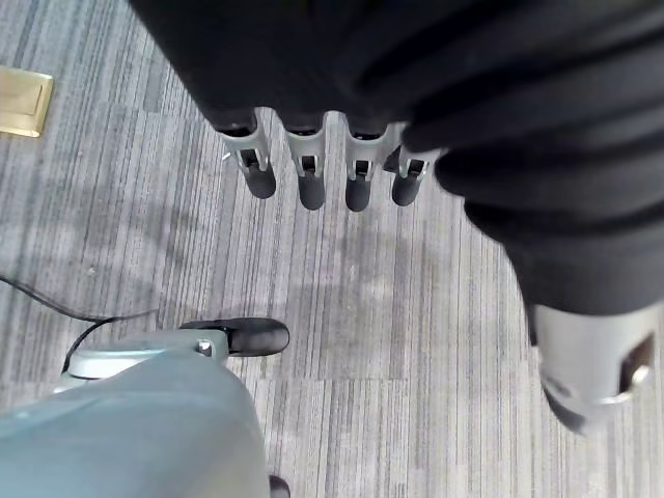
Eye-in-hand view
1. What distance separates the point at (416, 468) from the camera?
63.8 centimetres
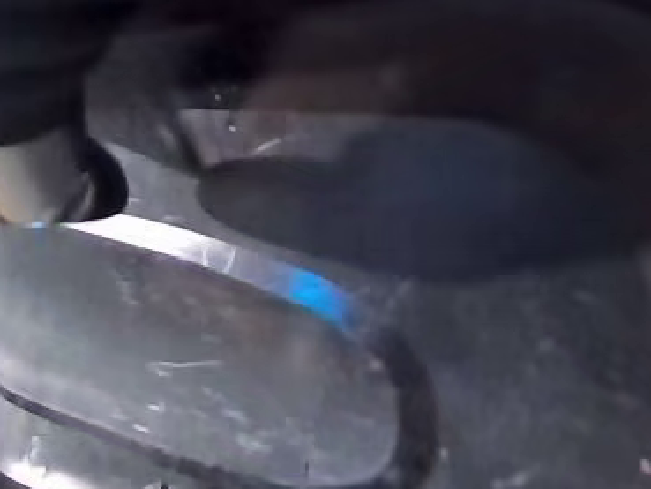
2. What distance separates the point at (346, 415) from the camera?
14.2 centimetres
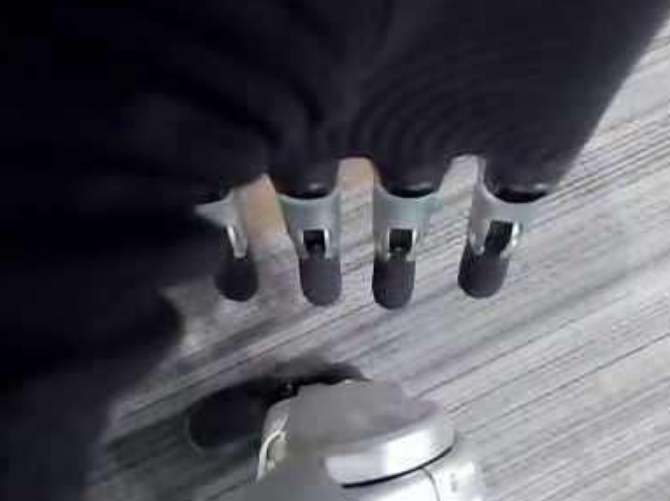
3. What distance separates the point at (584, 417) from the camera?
59.3 centimetres
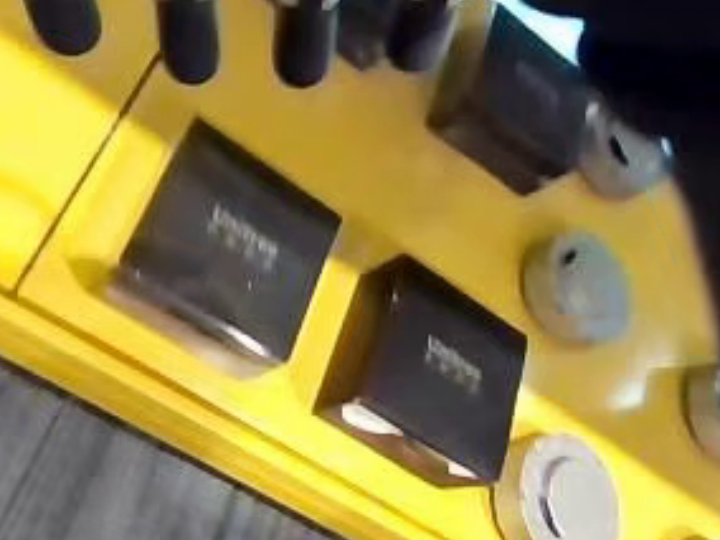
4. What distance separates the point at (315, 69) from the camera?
18.9 centimetres
